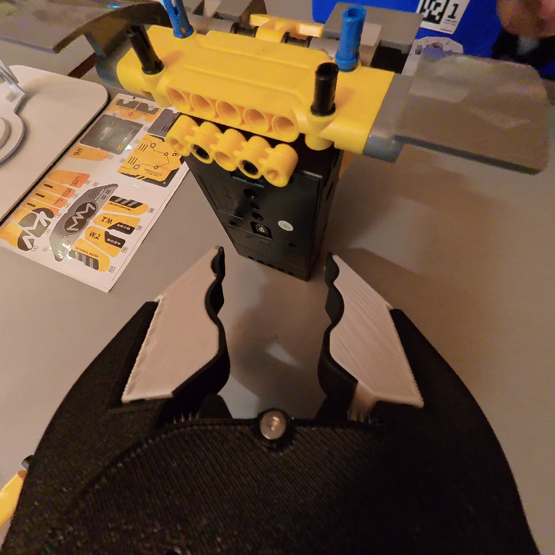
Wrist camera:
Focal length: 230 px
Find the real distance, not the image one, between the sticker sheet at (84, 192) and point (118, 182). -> 31 mm
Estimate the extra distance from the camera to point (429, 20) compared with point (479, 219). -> 49 mm
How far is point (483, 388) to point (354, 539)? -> 149 mm
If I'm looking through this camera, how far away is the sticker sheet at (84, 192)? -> 208 mm
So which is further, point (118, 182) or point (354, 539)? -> point (118, 182)
